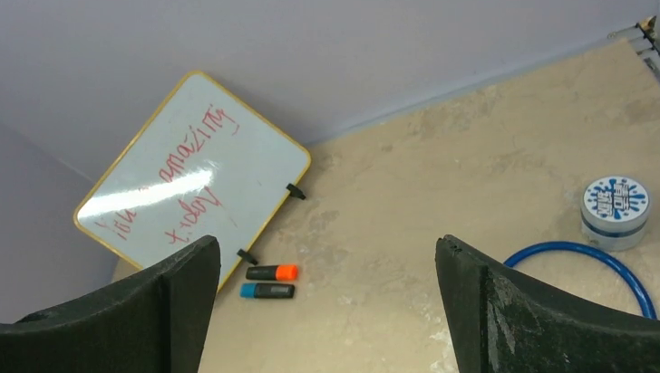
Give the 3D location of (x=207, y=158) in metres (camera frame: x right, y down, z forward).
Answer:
(-0.222, -0.049, 0.716)

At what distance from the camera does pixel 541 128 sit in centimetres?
59.7

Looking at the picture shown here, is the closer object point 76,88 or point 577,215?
point 577,215

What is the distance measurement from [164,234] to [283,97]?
336mm

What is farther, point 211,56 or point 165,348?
point 211,56

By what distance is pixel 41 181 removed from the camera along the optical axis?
0.880 metres

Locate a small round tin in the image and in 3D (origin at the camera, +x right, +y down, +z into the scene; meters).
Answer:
(615,212), at (0.308, 0.028, 0.419)

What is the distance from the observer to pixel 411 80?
727mm

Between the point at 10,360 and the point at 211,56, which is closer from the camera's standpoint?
the point at 10,360

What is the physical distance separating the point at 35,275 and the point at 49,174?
233mm

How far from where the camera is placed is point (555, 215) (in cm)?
51.5

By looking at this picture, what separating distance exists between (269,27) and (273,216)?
327 mm

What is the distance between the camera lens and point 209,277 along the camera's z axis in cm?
13.4

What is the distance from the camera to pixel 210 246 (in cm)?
13.7

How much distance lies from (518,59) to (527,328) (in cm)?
71.4

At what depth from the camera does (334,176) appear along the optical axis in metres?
0.750

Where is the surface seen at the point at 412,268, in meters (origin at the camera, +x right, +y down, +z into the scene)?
(0.120, 0.120, 0.572)

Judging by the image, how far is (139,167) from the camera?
69.3 cm
